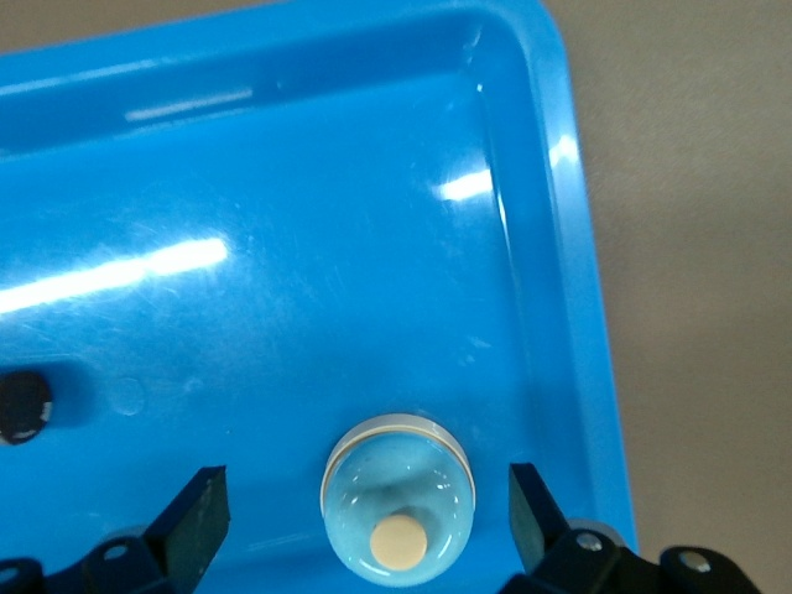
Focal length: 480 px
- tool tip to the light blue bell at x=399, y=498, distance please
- ~2.1cm
